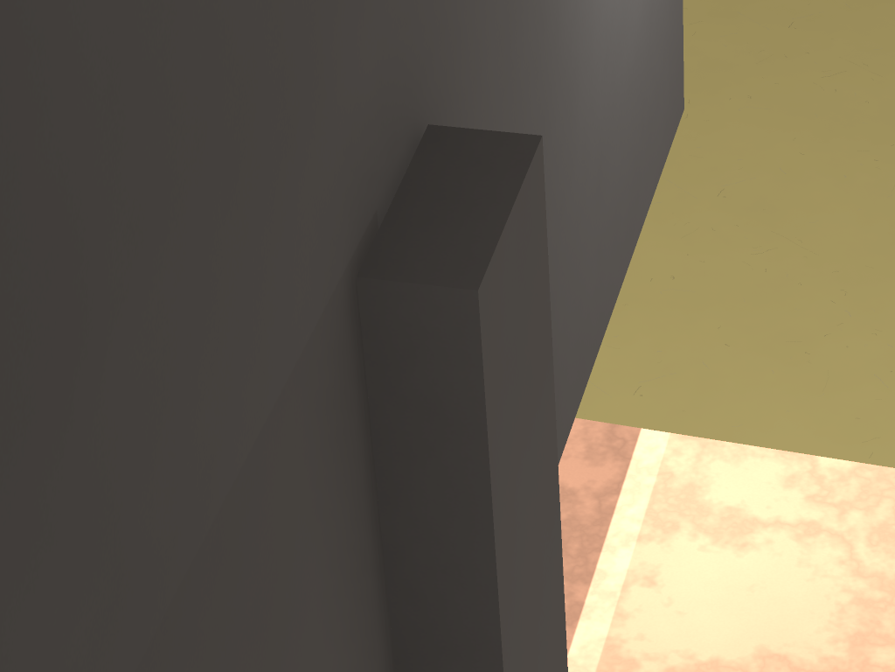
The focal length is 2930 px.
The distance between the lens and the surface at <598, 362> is 220.3 cm.
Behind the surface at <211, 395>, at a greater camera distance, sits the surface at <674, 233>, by 182.1 cm.
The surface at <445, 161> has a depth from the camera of 61.2 cm.
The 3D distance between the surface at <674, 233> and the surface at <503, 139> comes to 171.9 cm.
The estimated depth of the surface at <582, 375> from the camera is 82.8 cm.
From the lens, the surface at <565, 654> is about 70.8 cm away.
